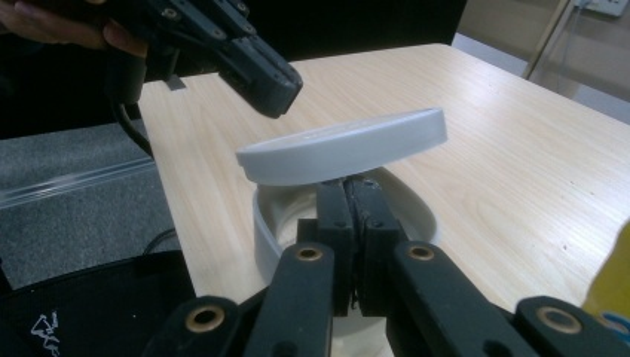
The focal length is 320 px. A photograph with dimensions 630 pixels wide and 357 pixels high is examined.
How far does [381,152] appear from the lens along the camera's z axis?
89 mm

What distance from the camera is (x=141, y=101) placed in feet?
1.352

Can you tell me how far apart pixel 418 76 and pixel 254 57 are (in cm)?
42.0

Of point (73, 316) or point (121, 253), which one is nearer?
point (73, 316)

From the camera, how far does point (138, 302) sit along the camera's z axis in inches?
11.45

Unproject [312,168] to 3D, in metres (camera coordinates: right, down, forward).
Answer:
(0.000, -0.003, 0.089)

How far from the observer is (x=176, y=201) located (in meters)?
0.286

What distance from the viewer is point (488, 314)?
56 millimetres

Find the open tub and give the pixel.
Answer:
(272, 223)

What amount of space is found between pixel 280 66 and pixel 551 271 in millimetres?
259

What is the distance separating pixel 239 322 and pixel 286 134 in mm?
328

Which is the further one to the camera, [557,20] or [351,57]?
[557,20]

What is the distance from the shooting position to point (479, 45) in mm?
1679

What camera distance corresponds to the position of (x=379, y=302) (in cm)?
8.1

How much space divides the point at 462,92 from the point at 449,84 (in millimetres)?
32

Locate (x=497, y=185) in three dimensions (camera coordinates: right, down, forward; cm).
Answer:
(18.8, 0.7, 33.1)

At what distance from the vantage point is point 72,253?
0.963 metres

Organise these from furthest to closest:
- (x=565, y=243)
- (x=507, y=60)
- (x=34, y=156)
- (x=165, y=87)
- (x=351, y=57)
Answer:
1. (x=507, y=60)
2. (x=34, y=156)
3. (x=351, y=57)
4. (x=165, y=87)
5. (x=565, y=243)
